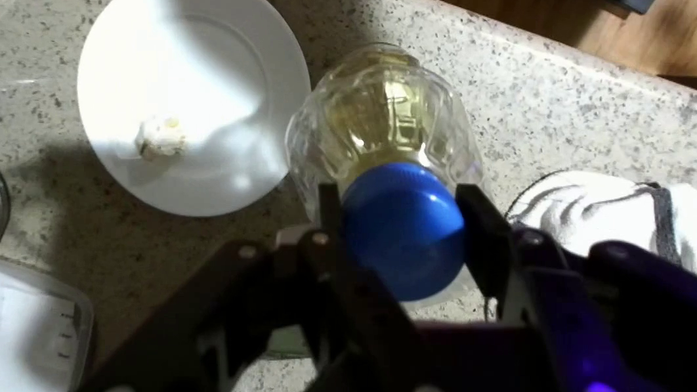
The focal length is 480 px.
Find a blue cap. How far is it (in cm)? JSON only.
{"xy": [401, 217], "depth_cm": 15.0}
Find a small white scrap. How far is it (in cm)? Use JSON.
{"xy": [160, 138], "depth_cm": 43.6}
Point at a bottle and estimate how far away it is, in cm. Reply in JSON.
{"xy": [381, 142], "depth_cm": 19.6}
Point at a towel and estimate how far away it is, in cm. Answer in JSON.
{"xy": [591, 207], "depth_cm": 38.7}
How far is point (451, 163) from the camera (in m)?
0.198
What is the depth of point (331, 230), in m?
0.132
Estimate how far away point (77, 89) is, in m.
0.473
